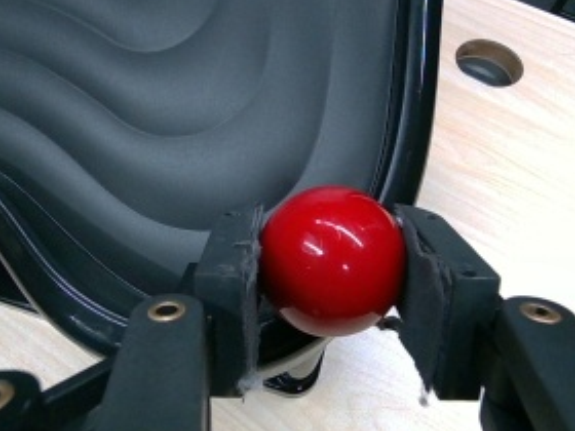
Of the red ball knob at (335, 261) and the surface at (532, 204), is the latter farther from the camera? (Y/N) Y
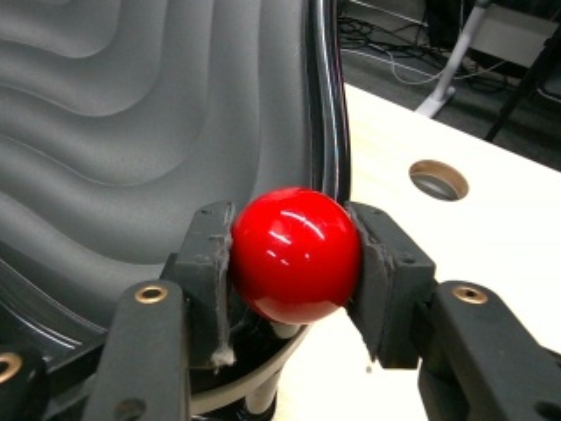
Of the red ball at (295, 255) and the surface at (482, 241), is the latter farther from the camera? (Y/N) Y
